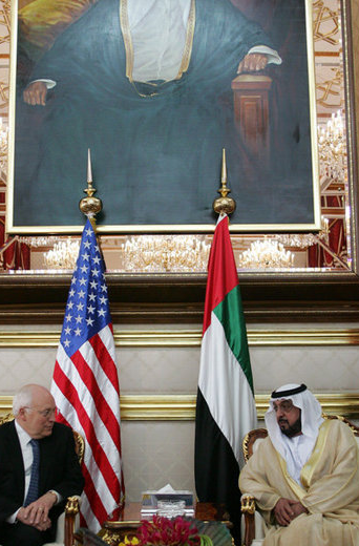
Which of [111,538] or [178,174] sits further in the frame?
[178,174]

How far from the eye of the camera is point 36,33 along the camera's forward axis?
542 cm

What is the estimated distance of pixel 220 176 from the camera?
521 cm

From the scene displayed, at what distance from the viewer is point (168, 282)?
197 inches

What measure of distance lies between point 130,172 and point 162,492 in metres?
2.30

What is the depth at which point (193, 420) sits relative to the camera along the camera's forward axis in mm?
4879

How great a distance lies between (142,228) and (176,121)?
0.80m

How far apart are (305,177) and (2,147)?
6.94 ft

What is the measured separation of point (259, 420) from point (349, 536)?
4.81ft

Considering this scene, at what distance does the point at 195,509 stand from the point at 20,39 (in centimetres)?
349

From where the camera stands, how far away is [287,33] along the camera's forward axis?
544 centimetres

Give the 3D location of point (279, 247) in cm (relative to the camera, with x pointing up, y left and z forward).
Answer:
(17, -68, 515)

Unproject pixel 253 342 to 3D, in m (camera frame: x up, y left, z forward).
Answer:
(-0.47, -0.49, 4.98)

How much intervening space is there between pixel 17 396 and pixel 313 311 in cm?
208

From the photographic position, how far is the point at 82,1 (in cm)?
548

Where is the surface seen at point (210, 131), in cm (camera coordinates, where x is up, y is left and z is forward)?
(98, -22, 527)

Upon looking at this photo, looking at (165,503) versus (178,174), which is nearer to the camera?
(165,503)

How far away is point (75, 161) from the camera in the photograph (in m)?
5.22

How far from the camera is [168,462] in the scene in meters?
4.83

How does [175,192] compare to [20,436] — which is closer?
[20,436]

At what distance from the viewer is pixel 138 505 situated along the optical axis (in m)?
4.16
